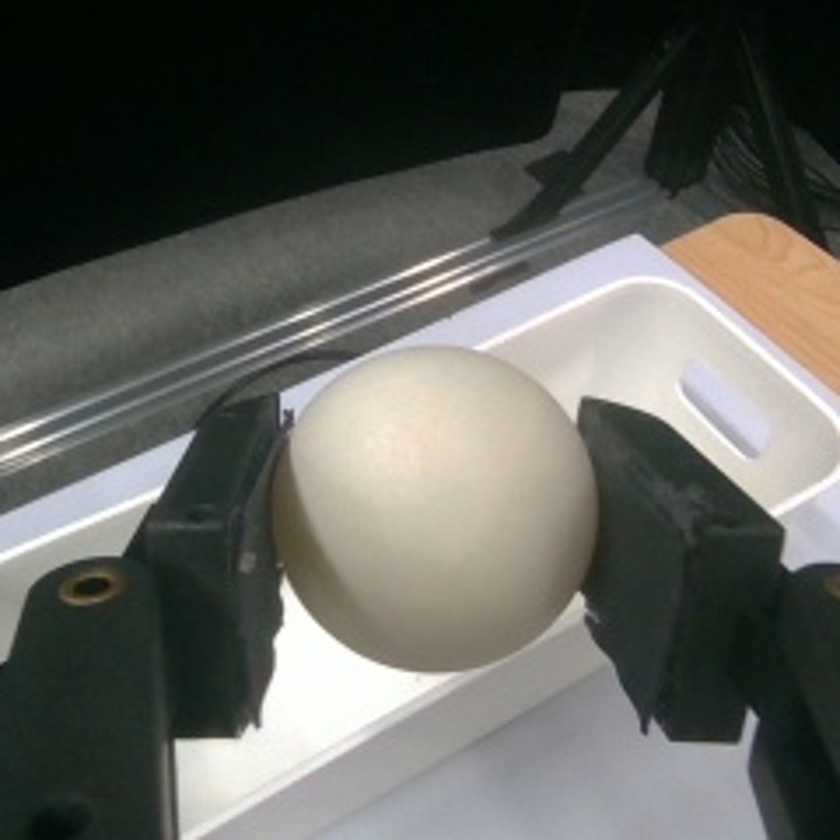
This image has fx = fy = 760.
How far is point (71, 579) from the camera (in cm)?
7.1
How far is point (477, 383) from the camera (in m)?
0.091
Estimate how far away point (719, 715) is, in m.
0.075
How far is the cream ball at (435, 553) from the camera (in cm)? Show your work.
Actual size ≈ 3.8 cm
Edges: (435, 348), (435, 670)
Size in pixels = 670 - 348 = 322 px
Depth = focal length * actual size / size in pixels = 760 * 3.8 / 322 = 9.0 cm
